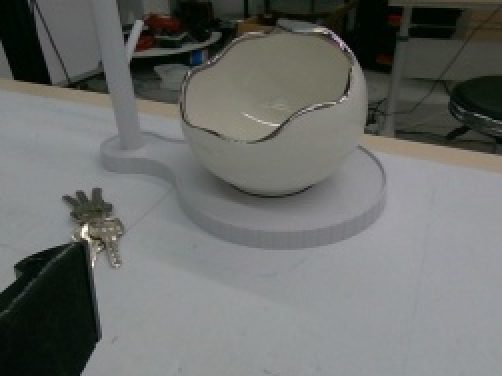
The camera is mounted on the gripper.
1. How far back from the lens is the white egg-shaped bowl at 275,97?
Roughly 36.1 centimetres from the viewpoint.
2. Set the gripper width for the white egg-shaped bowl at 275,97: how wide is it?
About 12.3 centimetres.
